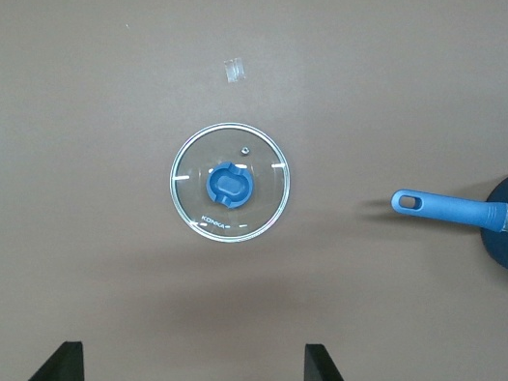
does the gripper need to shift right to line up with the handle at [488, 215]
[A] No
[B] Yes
[B]
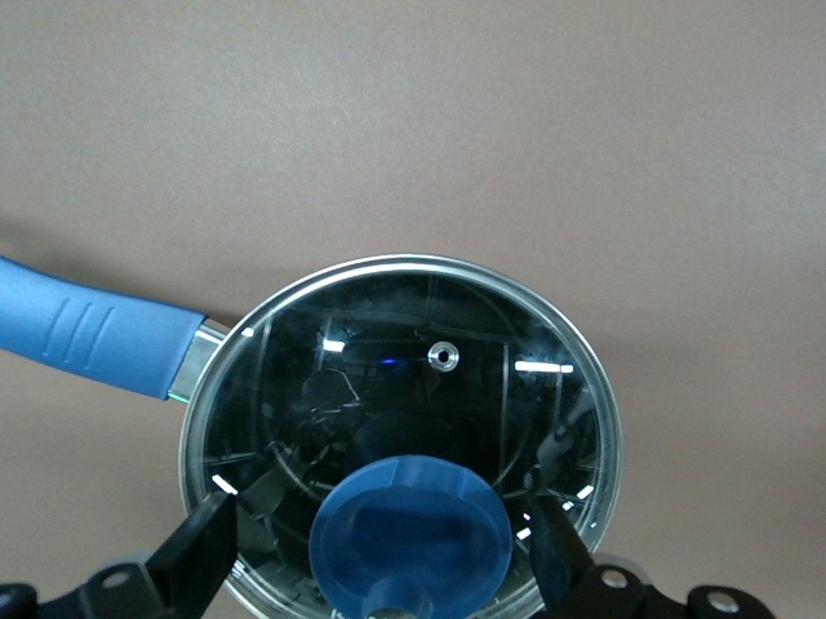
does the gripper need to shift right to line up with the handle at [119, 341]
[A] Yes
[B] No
[B]
